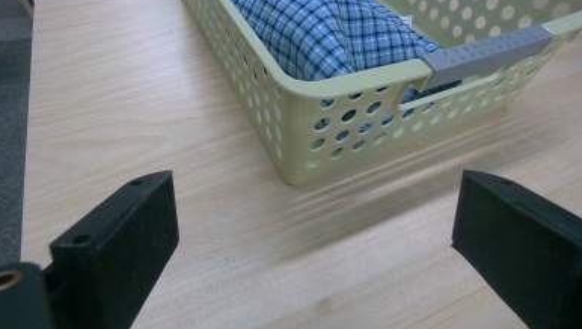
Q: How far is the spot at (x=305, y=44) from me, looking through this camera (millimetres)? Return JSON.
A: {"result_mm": 194}
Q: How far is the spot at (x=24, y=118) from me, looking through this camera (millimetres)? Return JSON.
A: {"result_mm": 1032}
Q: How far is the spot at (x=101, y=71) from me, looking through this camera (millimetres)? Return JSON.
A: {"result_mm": 254}
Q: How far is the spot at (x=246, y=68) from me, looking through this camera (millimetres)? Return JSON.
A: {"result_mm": 188}
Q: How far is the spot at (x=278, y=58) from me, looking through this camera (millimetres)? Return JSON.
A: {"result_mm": 219}
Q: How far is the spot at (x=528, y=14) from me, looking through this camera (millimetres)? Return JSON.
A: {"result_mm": 224}
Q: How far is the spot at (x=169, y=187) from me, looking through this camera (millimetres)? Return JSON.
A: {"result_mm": 90}
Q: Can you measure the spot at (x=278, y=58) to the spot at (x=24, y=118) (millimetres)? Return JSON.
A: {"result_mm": 1173}
